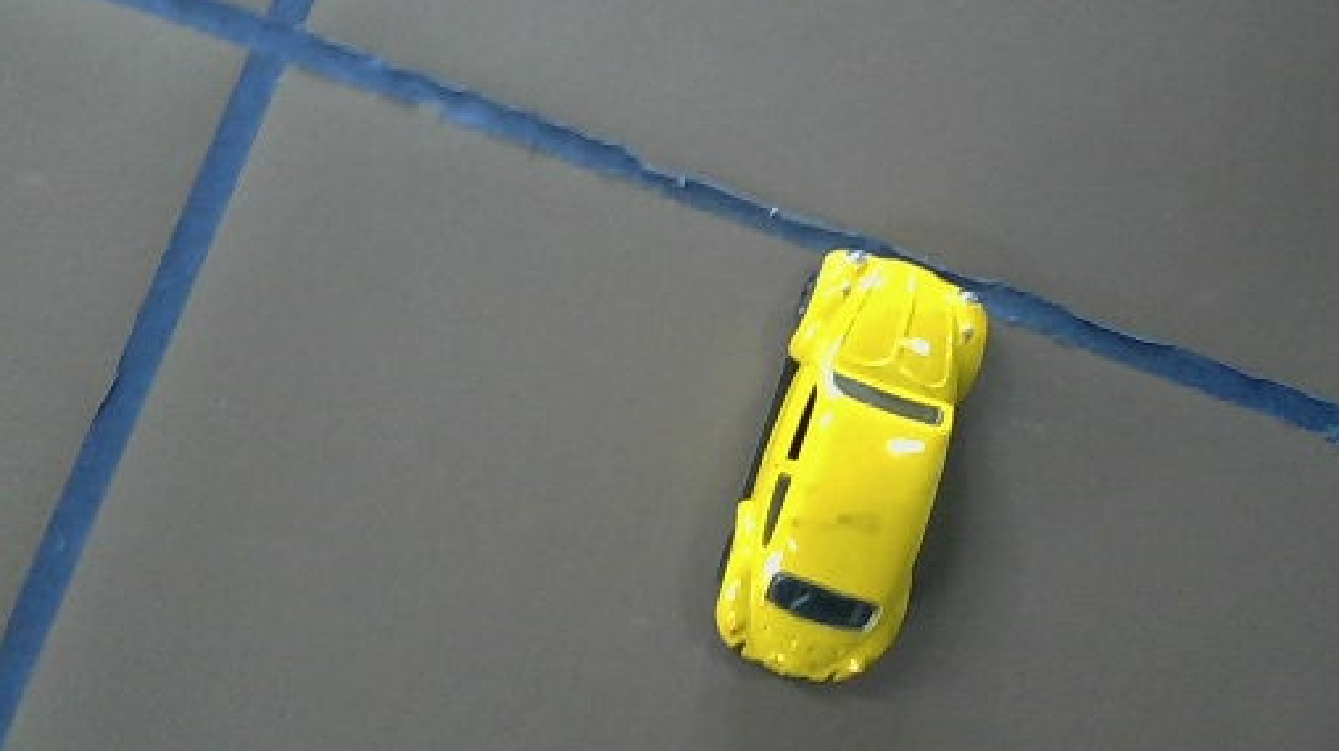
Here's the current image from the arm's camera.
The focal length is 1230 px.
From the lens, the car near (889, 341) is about 30.8 centimeters away.
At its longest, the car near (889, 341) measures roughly 10.7 centimeters.
